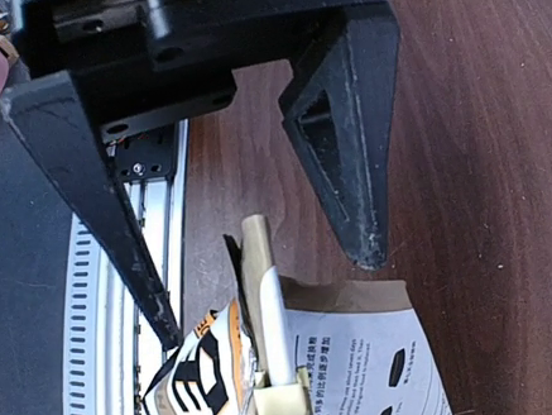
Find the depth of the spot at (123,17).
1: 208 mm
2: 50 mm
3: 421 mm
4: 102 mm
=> 4
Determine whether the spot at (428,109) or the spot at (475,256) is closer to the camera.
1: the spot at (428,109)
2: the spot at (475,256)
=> 2
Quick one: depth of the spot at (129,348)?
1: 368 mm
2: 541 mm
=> 1
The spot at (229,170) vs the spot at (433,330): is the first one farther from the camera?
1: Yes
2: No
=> 1
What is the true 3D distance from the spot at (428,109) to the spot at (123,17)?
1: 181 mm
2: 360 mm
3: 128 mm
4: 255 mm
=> 2
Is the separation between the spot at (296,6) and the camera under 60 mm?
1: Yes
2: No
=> 2
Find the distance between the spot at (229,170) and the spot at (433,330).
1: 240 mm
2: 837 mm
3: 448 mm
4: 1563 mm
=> 1
